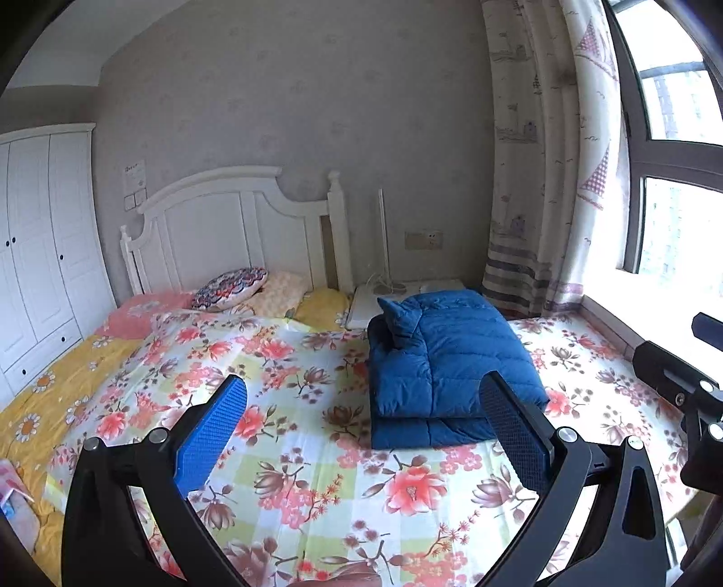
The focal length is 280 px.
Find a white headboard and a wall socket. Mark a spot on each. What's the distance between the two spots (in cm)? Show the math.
White headboard: pixel (212, 223), depth ≈ 126.6 cm
Wall socket: pixel (428, 239), depth ≈ 126.8 cm
Difference in the image plane ≈ 109.0 cm
Depth difference = 126.8 - 126.6 = 0.2 cm
Distance = √(difference in the image plane² + depth difference²) = √(109.0² + 0.2²) = 109.0 cm
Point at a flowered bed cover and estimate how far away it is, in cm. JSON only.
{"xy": [297, 502], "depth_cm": 27.7}
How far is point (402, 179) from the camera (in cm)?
116.6
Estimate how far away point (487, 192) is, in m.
1.150
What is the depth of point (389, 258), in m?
1.314
